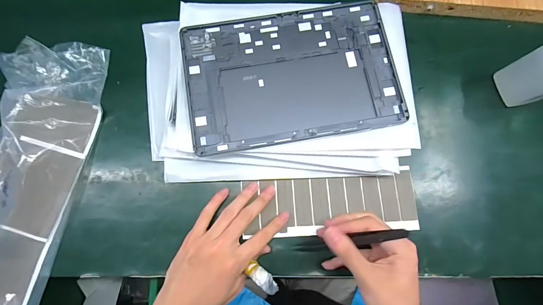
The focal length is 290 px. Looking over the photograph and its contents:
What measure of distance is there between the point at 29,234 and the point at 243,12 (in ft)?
1.225

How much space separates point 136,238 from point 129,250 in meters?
0.016

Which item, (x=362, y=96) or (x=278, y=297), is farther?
(x=278, y=297)

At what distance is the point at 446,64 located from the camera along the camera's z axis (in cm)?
42.3

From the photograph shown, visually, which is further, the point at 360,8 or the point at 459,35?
the point at 459,35

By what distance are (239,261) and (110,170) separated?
0.669 feet

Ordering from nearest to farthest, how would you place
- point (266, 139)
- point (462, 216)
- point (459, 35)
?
point (266, 139), point (462, 216), point (459, 35)

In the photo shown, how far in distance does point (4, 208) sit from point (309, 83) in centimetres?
38.1

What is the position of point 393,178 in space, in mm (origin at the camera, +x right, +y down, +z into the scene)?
(157, 33, 377)

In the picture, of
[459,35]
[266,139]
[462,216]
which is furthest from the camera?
[459,35]

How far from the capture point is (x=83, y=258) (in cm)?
34.2

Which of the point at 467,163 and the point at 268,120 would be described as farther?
the point at 467,163

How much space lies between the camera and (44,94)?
0.331 metres

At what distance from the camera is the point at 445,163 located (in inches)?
15.18

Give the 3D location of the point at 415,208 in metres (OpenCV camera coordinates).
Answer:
(0.182, 0.071, 0.372)

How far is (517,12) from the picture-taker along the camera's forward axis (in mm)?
422

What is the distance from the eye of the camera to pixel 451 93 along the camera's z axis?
0.414 metres

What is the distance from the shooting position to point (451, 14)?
1.398 feet

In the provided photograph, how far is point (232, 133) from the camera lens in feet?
1.122

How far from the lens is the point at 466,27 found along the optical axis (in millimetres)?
434

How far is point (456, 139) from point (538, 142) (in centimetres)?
11.0

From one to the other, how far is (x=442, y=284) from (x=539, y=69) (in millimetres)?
840

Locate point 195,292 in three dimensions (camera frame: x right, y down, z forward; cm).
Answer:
(-8.0, 14.5, 30.5)
